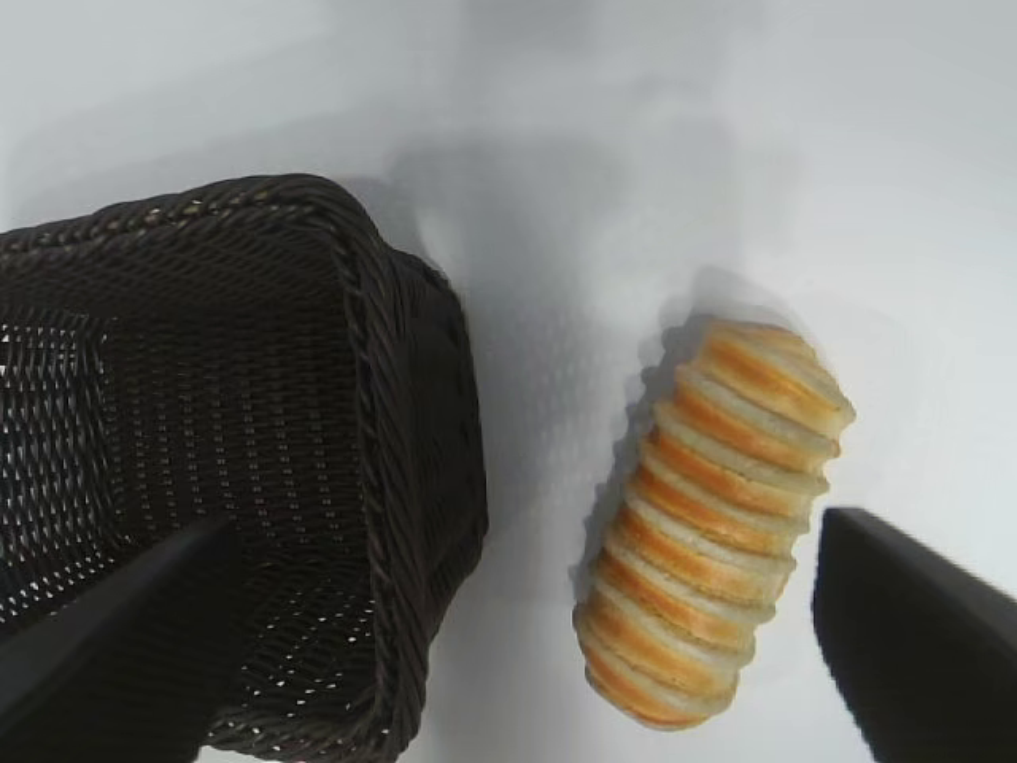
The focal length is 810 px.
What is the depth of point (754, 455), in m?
0.255
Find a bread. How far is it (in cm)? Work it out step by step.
Position in the image: (715, 526)
Edge pixels: (629, 716), (787, 332)
Size in the image = √((787 - 629)² + (716 - 332)²) = 415 px
Real size ≈ 13.8 cm
Depth = focal length × real size / size in the image = 810 × 13.8 / 415 = 26.9 cm
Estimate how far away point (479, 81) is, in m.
0.341
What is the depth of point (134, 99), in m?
0.406
